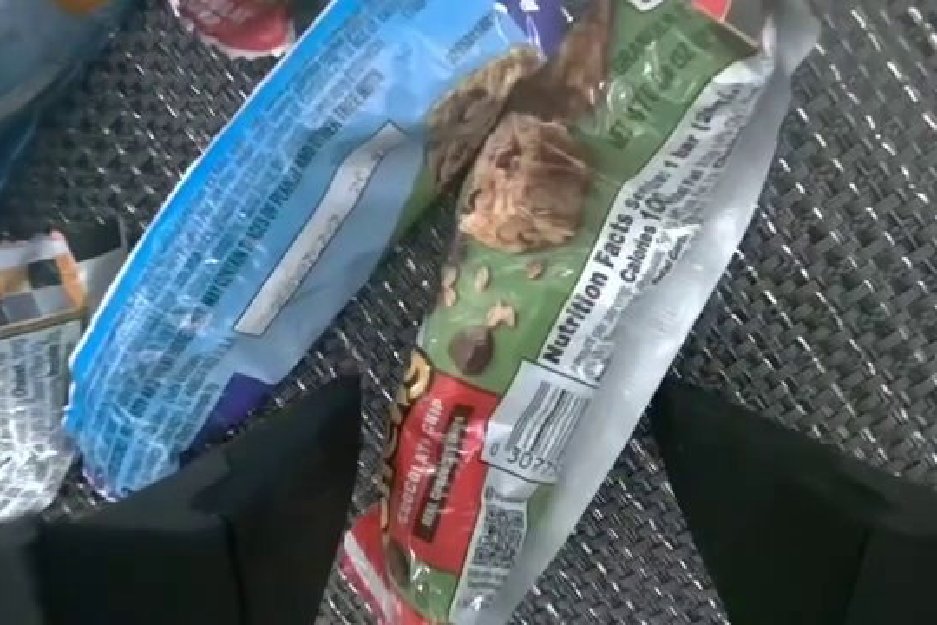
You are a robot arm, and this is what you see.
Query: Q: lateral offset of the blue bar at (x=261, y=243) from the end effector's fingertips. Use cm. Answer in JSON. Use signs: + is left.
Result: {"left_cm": 4.5}
